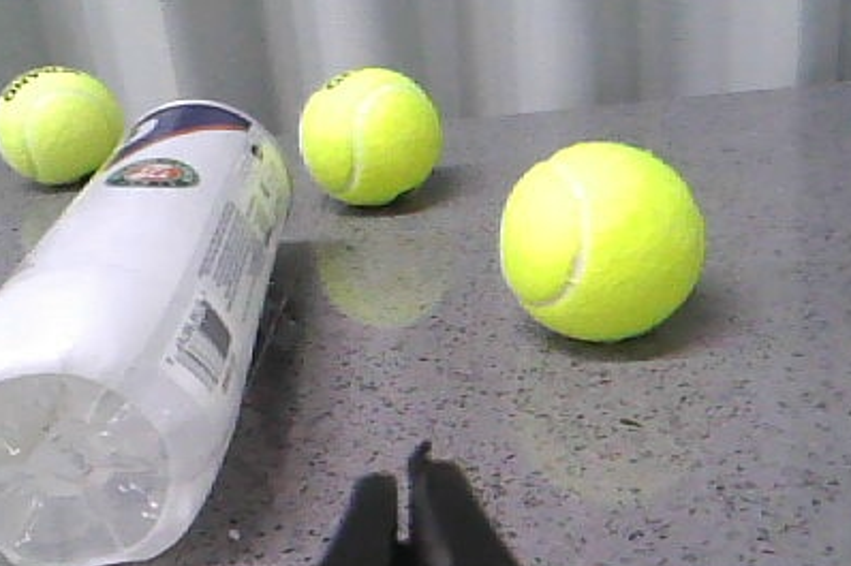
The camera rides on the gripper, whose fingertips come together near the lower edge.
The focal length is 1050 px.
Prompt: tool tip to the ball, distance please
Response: That's about 0.221 metres.

